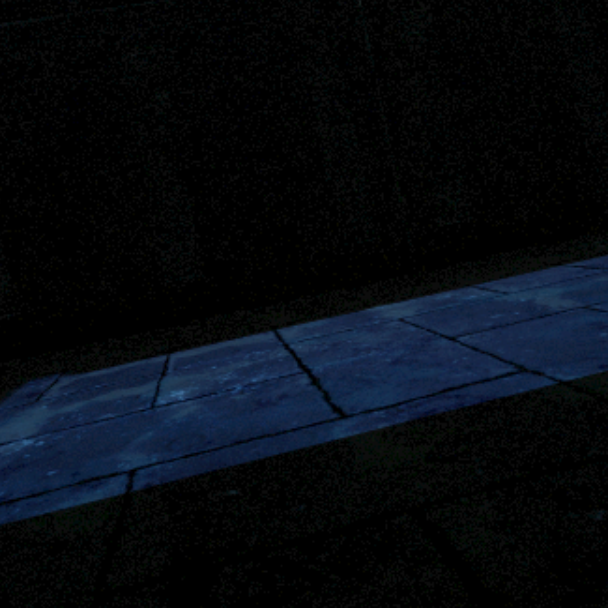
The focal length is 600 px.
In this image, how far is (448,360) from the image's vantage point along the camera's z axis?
1548 millimetres

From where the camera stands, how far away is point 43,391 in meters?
2.13

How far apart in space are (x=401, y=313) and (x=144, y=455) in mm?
1213

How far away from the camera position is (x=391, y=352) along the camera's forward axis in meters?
1.73

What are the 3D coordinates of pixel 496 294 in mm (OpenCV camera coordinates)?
(702, -46, 2255)

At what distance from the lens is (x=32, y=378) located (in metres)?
2.42

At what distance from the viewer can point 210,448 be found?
1266 mm

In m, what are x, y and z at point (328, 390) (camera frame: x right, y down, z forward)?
(0.06, 0.20, 1.50)

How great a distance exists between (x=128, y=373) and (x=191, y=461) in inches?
40.5

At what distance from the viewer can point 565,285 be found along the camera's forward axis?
2.18 meters

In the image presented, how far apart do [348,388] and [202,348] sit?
0.99 m

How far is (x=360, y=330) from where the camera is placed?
211cm

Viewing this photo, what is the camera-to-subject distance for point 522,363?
4.61 feet

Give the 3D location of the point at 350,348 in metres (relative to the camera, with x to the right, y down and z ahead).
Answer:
(0.14, 0.12, 1.87)

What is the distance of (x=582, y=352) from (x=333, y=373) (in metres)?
0.59

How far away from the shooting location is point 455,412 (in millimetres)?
1198

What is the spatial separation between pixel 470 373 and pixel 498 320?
1.62 feet
